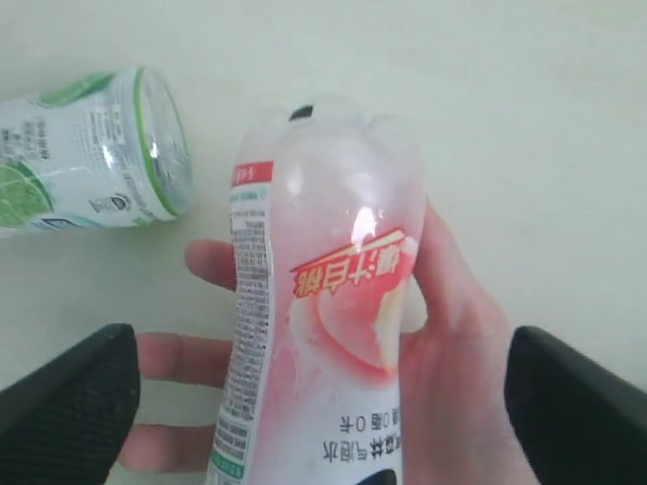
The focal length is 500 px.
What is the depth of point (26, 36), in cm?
29.7
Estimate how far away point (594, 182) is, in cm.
26.2
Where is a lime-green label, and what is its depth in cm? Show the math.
Position in the image: (93, 83)
Opposite edges: (40, 104), (113, 75)
Size in the image = √((113 - 40)² + (104 - 75)²) = 79 px
Physical size ≈ 3.3 cm
Distance = focal length · physical size / size in the image = 500 · 3.3 / 79 = 20.9 cm
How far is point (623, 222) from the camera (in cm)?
25.6
